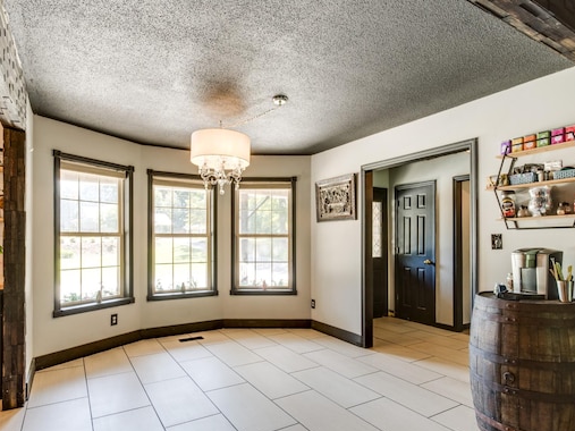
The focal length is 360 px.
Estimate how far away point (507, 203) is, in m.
2.770
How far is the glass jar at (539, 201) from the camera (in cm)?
256.4
